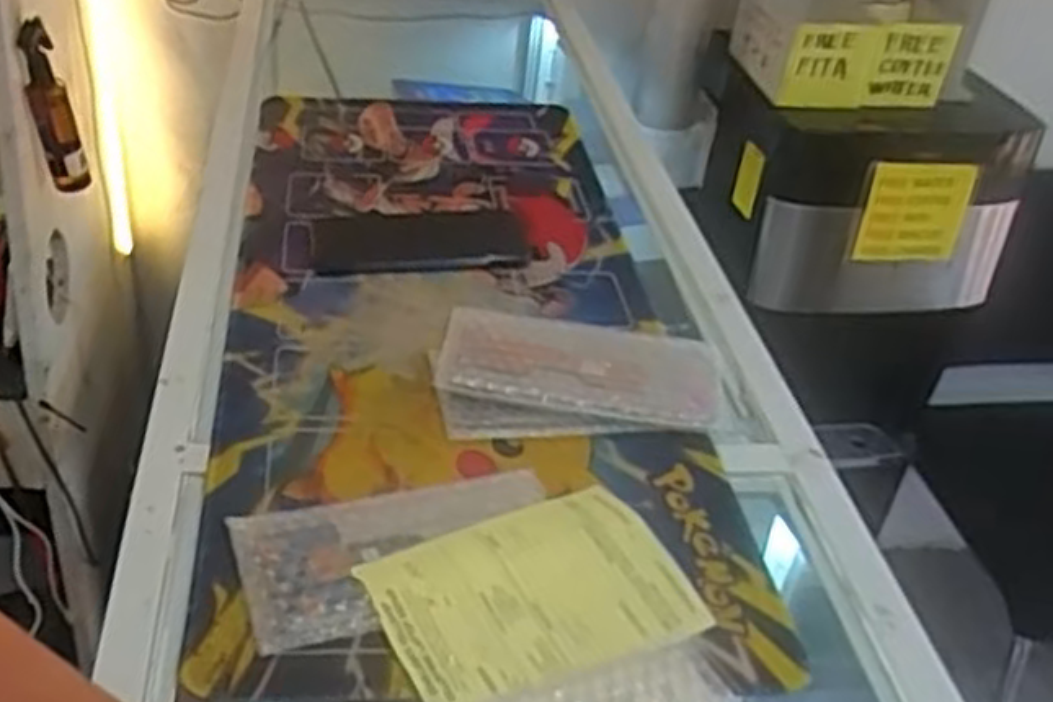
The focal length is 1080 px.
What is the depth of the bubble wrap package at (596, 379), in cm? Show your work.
Endpoints: (433, 373), (719, 370)
Physical size ≈ 18.0 cm
Size in the image = √((719 − 433)² + (373 − 370)²) = 286 px
Distance from the camera = focal length × physical size / size in the image = 1080 × 18.0 / 286 = 68.0 cm
